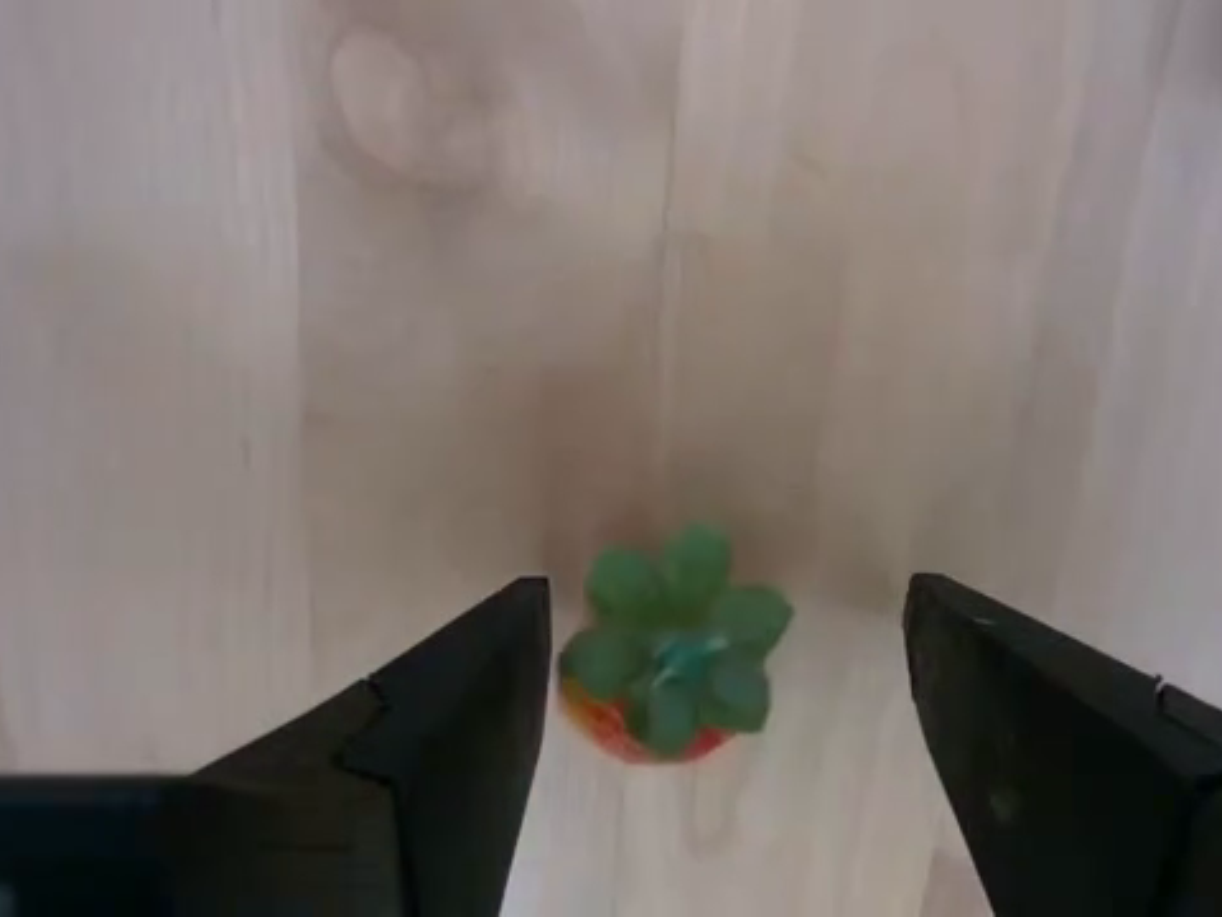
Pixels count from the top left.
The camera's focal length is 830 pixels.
Prompt: Please check if the green-topped strawberry near <670, 668>'s width goes beyond 4 cm. (Y/N)
Response: N

